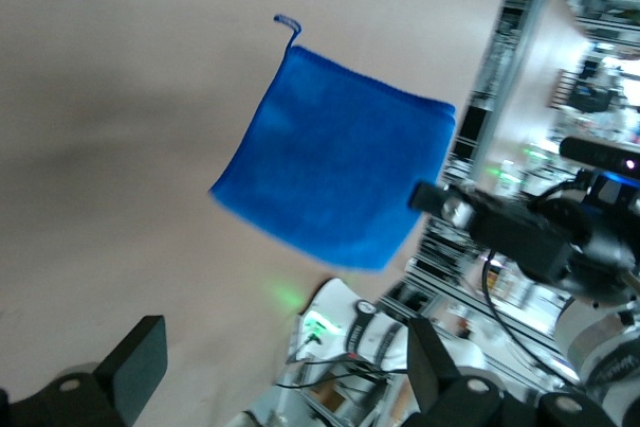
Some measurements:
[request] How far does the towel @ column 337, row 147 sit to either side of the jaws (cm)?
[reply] 3.0 cm to the right.
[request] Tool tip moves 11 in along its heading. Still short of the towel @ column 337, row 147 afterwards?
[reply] No.
